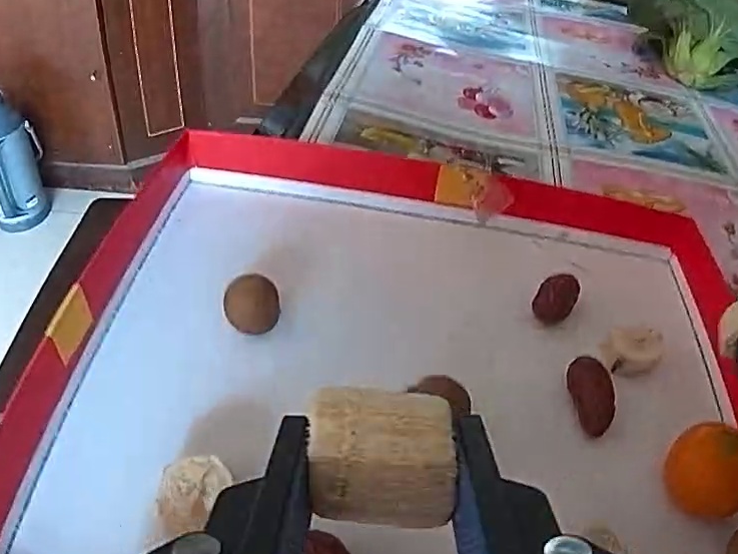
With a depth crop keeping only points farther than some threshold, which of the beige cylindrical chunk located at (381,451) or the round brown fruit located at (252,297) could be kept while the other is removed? The round brown fruit
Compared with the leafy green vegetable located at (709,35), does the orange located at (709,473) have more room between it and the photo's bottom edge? No
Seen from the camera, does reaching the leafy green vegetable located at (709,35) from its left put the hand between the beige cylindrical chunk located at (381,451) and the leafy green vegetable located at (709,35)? Yes
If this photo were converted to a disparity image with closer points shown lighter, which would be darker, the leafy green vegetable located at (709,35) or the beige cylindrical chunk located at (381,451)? The leafy green vegetable
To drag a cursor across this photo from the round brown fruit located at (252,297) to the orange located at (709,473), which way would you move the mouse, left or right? Right
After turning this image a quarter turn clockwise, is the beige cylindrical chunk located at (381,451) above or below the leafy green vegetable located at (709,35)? Above
